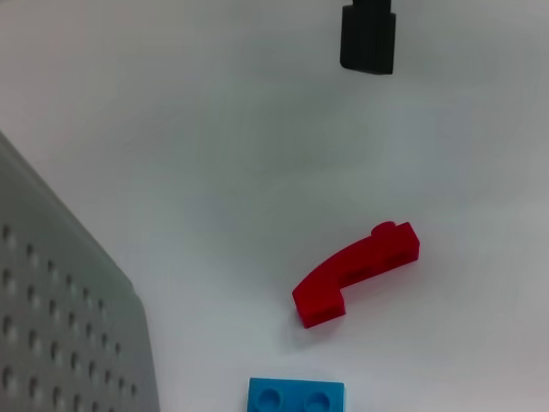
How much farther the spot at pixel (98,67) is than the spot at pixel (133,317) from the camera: 90 mm.
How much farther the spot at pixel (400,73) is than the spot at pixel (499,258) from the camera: 40 mm.
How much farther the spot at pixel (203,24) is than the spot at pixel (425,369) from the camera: 81 mm.
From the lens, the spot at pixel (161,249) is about 250 mm away.
